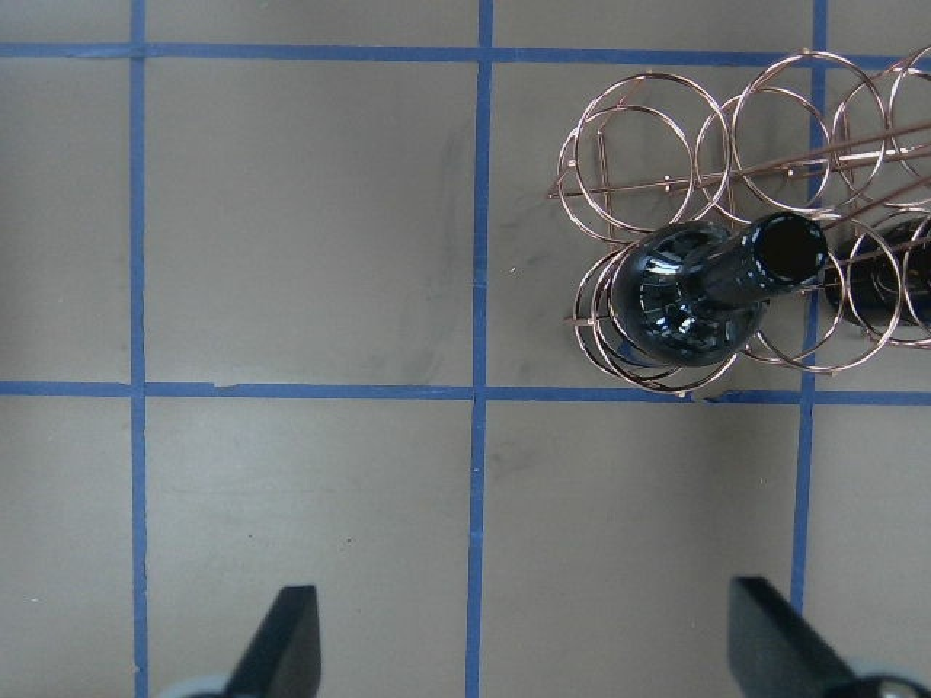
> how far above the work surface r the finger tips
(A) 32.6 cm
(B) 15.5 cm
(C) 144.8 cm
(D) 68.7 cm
(A)
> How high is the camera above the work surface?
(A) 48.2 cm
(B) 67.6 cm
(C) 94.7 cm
(A)
